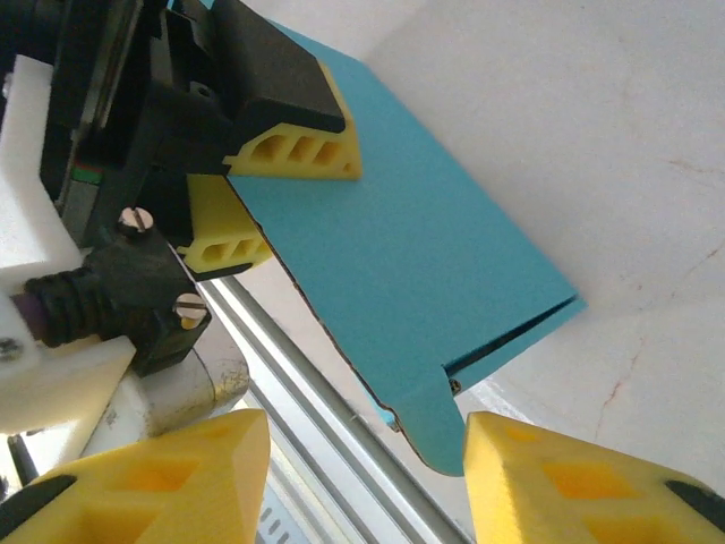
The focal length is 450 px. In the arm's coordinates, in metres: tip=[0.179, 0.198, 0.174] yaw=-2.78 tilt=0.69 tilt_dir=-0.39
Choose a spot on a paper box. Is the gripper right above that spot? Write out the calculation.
Paper box: pixel (419, 244)
Where the gripper would land: (415, 400)
Offset right in the image ≈ -0.019 m
Offset up in the image ≈ 0.043 m
Image right, in the arm's axes = (cos(yaw), sin(yaw)) = (cos(-2.78), sin(-2.78)) = (-0.935, -0.354)
Image up, in the arm's axes = (-sin(yaw), cos(yaw)) = (0.354, -0.935)
Move = offset right × image right + offset up × image up = -0.019 × (-0.935, -0.354) + 0.043 × (0.354, -0.935) = (0.033, -0.033) m
New position = tip + move = (0.179, 0.198) + (0.033, -0.033) = (0.212, 0.165) m
Length of the move = √(0.033² + (-0.033)²) = 0.047 m
Lined up (within 0.02 m)? 0.047 ≥ 0.02, so no
